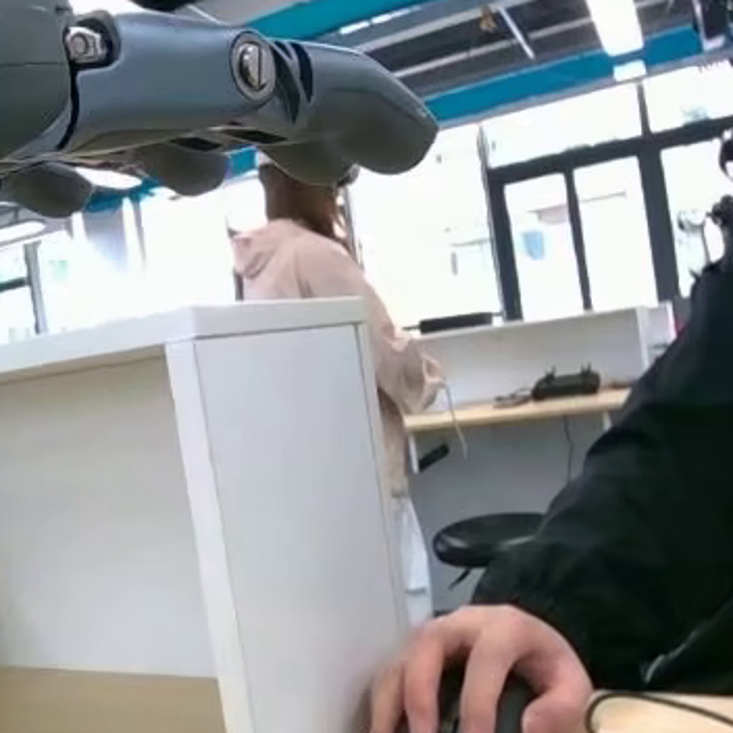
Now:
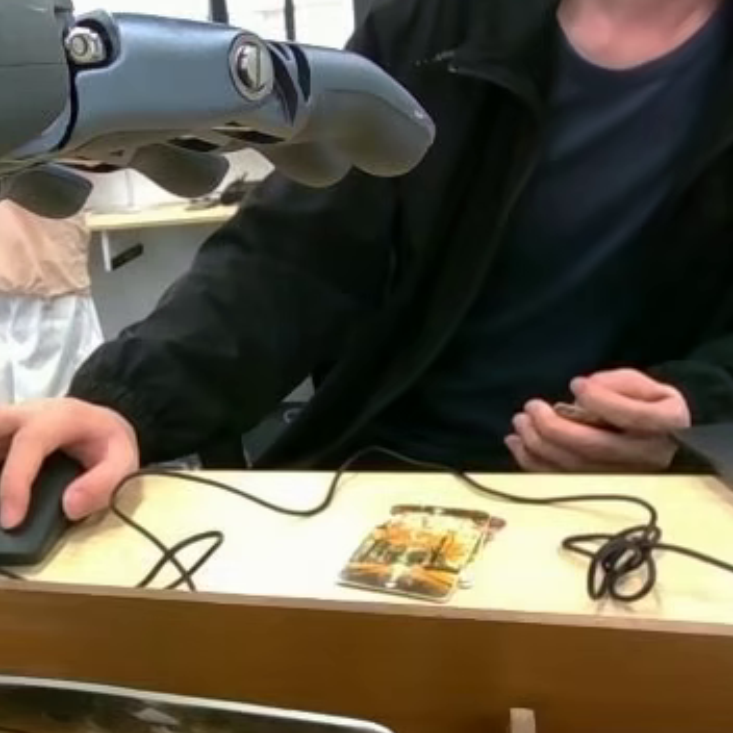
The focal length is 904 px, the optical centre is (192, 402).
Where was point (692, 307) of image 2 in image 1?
out of view
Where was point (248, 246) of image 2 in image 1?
[653, 443]
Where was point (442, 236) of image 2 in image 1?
out of view
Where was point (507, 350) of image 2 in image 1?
out of view
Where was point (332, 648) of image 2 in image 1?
out of view
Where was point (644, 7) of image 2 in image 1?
out of view
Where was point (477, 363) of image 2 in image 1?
out of view
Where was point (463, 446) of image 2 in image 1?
out of view
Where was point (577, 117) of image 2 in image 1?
out of view
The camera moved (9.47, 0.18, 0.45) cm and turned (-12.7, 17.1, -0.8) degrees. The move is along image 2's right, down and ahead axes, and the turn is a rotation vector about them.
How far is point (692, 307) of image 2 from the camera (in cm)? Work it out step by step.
In image 1: out of view, so can't triangulate
Depth ≈ 74.9 cm
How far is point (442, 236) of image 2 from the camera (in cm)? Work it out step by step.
In image 1: out of view, so can't triangulate
Depth ≈ 76.1 cm
